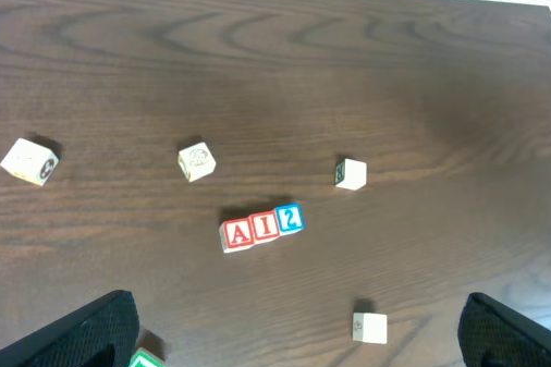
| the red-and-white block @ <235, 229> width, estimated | 0.033m |
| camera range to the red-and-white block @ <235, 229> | 0.376m |
